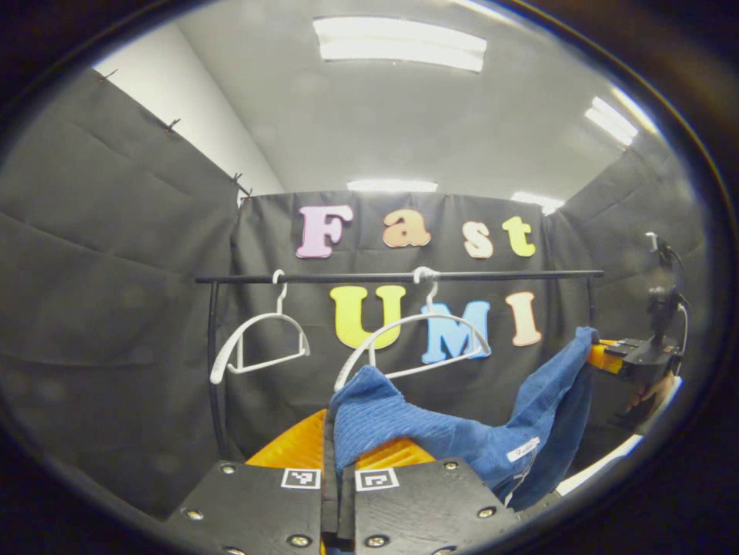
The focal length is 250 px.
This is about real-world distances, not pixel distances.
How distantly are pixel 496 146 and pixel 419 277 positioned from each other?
258.4cm

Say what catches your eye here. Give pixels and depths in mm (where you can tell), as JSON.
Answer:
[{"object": "black rail", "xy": [397, 276], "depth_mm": 468}, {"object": "blue cloth", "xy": [463, 439]}]

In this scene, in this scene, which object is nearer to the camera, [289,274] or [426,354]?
[289,274]

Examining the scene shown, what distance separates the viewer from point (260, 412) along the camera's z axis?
88.3 centimetres

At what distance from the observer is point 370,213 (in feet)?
4.344

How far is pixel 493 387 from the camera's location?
957mm

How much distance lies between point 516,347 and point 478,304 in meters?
0.321

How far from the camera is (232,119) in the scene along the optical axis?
5.220ft

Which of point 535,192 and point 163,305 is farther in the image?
point 535,192

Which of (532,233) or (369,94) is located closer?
(532,233)

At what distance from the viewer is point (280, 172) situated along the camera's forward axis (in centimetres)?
278.2

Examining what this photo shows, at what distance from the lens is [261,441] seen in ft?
2.721

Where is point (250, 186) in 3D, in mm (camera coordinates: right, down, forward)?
(-826, -743, 1495)

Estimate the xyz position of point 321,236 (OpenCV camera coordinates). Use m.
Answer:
(-0.250, -0.247, 1.258)

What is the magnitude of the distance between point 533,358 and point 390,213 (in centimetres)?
115.5

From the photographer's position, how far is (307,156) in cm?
251.6

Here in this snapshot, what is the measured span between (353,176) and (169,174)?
241.6 centimetres

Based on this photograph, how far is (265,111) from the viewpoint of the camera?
1774 mm
